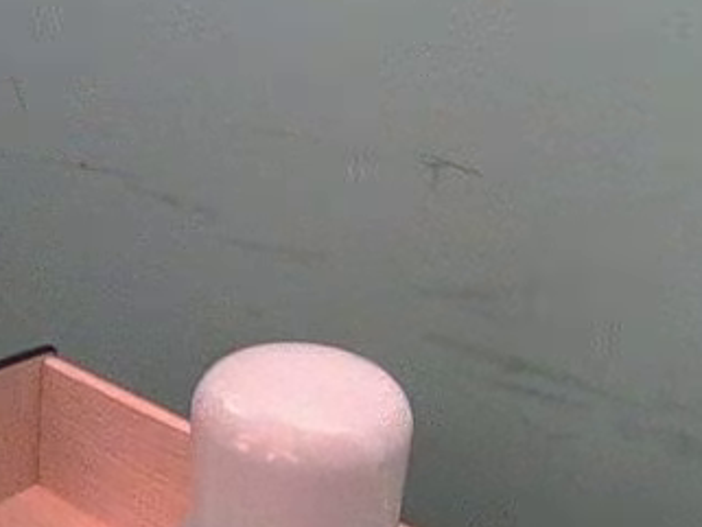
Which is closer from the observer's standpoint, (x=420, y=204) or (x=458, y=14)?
(x=458, y=14)

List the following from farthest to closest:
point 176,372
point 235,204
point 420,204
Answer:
1. point 176,372
2. point 235,204
3. point 420,204

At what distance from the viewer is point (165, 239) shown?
14.57 inches

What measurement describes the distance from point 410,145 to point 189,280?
0.394ft

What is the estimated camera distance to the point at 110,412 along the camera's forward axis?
0.28m

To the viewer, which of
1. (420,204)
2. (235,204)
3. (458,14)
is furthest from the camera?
(235,204)

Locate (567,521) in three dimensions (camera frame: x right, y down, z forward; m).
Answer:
(0.073, 0.088, 0.300)

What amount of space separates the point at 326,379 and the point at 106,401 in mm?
176

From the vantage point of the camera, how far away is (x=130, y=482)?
0.933ft

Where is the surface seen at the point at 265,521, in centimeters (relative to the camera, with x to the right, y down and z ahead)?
(-1.2, 3.6, 11.9)

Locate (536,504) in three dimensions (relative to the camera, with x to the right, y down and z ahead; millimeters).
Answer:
(64, 84, 305)

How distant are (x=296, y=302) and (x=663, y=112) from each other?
0.15 meters

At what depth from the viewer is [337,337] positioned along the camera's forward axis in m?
0.33

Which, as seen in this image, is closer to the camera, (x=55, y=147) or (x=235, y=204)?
(x=235, y=204)

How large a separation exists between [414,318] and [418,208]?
0.04m

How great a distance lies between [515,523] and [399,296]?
0.09 meters

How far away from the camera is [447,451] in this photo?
0.32 metres

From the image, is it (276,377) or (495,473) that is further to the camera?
(495,473)

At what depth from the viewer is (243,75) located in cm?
33.2

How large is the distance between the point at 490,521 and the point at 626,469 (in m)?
0.06

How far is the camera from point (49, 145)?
1.303ft

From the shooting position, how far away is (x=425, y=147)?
30.1cm

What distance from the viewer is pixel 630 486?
28.7 centimetres
